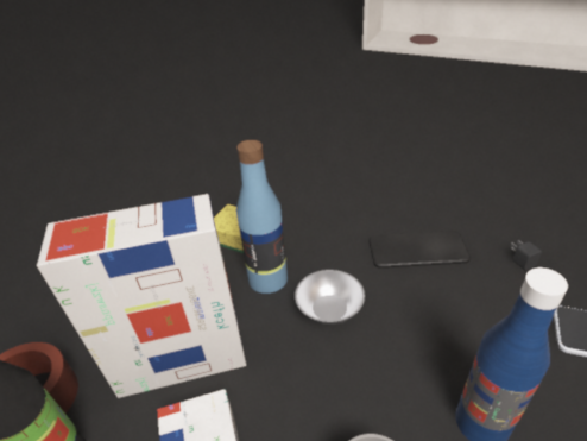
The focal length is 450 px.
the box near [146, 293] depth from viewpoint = 45.7 cm
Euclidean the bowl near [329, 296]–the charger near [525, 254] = 30.0 cm
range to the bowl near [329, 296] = 65.2 cm
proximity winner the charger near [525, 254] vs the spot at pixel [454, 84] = the charger near [525, 254]
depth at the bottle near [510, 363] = 38.7 cm
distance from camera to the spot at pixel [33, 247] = 78.7 cm
